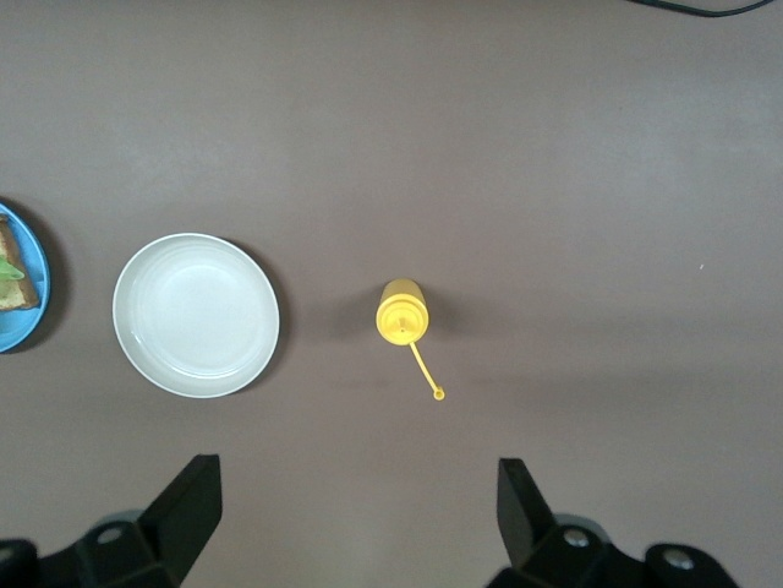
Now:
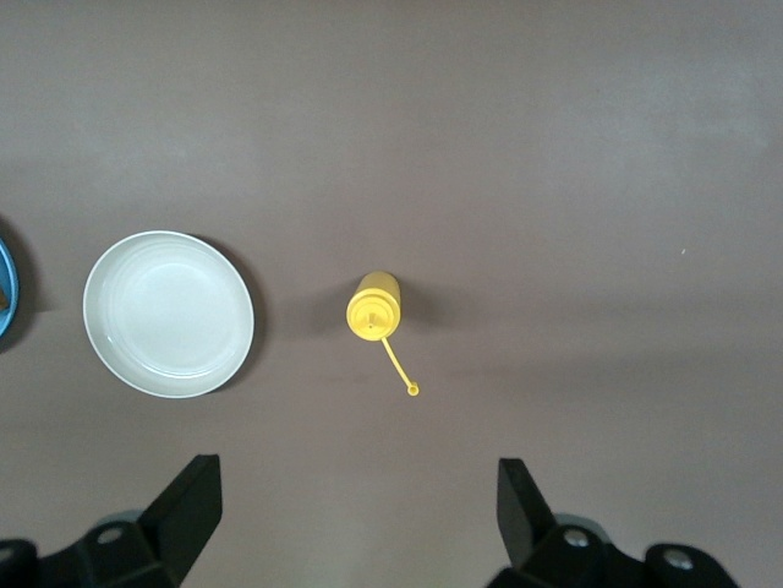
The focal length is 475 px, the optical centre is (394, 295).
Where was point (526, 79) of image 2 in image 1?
[552, 95]
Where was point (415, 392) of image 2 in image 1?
[441, 397]
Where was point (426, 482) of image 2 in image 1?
[442, 487]
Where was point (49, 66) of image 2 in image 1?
[90, 72]
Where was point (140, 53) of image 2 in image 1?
[178, 61]
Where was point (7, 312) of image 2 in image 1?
[38, 310]
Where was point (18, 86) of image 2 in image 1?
[60, 91]
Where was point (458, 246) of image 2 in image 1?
[481, 256]
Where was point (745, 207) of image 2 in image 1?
[763, 225]
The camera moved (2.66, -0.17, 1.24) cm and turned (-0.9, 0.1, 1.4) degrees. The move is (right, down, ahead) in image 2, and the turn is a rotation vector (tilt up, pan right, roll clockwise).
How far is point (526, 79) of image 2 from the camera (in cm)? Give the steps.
Match in image 1: (552, 95)
Lens distortion: small
Corrected for the turn = (552, 95) rotated by (0.9, -0.1, -1.4) degrees = (547, 82)
Disparity in x = 547 - 526 = 21 px
Pixels from centre = 547 - 394 = 153 px
Depth = (focal length × move right - pixels from centre × move ahead) / disparity = (475 × 2.66 - 153 × 1.24) / 21 = (1263.5 - 189.72) / 21 = 1073.78 / 21 = 51.1 cm
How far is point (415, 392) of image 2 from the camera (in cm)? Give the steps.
Match in image 1: (441, 397)
Lens distortion: small
Corrected for the turn = (441, 397) rotated by (0.9, -0.1, -1.4) degrees = (442, 388)
Disparity in x = 442 - 415 = 27 px
Pixels from centre = 442 - 394 = 48 px
Depth = (focal length × move right - pixels from centre × move ahead) / disparity = (475 × 2.66 - 48 × 1.24) / 27 = (1263.5 - 59.52) / 27 = 1203.98 / 27 = 44.6 cm
